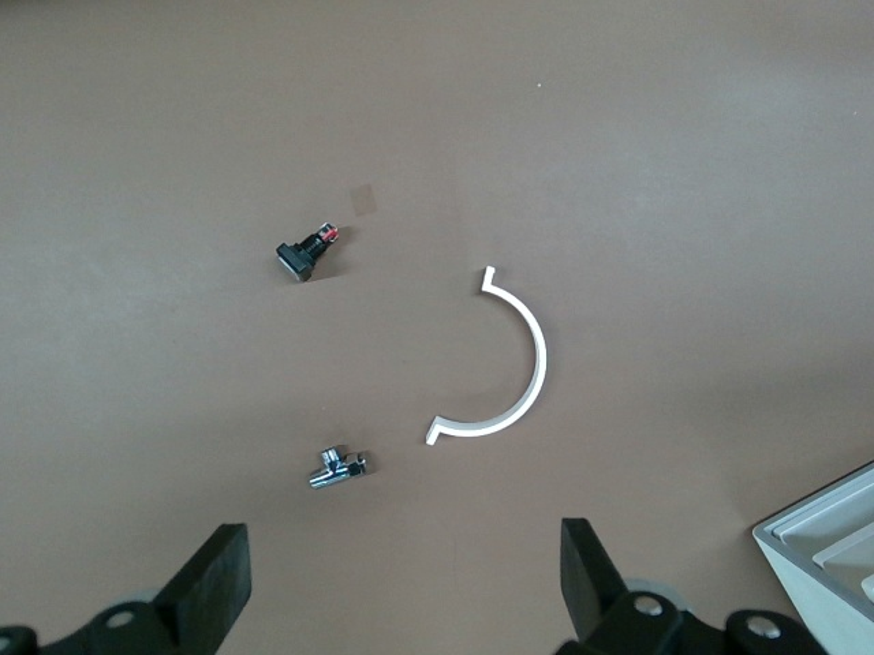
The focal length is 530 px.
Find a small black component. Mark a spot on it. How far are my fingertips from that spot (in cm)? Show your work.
Where the fingertips would meet: at (408, 533), depth ≈ 16.4 cm
Small black component: at (298, 258), depth ≈ 51.6 cm
Ahead = object depth − fingertip depth = 51.6 − 16.4 = 35.2 cm
Right of the fingertips ≈ -12.9 cm
Down from the fingertips ≈ -13.5 cm
Straight-line distance = √(ahead² + right² + down²) = √(35.2² + (-12.9)² + (-13.5)²) = 39.8 cm
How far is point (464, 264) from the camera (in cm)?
55.6
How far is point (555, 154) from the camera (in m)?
0.55
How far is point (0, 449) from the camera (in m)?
0.58
